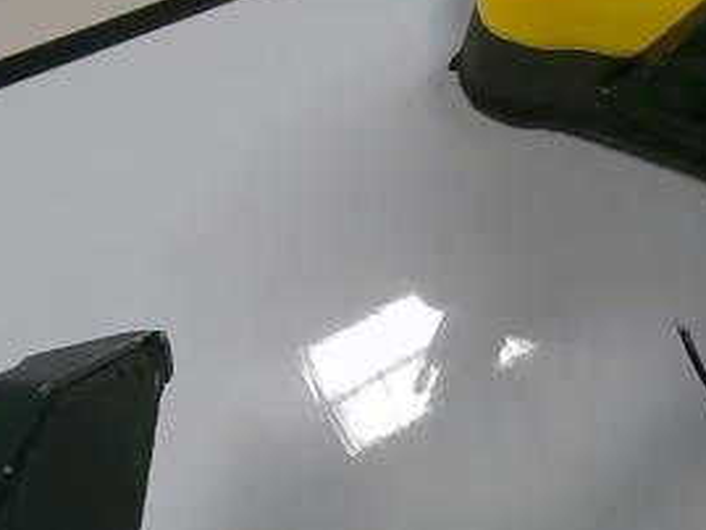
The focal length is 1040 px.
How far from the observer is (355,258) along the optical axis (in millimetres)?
169

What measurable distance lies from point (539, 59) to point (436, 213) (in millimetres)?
31

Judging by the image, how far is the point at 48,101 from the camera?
173 mm

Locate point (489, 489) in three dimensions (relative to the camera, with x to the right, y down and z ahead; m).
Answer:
(0.021, 0.034, 0.154)

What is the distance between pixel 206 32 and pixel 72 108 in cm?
2.8

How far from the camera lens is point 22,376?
0.276ft

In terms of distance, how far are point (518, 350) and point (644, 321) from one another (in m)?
0.023

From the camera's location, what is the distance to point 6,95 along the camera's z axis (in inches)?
6.84

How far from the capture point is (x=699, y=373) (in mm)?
167

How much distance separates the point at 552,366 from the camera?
16.5cm

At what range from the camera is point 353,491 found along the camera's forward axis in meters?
0.151

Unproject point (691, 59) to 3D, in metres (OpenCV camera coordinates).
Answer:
(0.053, -0.033, 0.159)

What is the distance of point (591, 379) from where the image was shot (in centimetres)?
16.4

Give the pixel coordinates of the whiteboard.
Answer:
[248, 515]

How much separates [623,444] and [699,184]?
0.168 ft
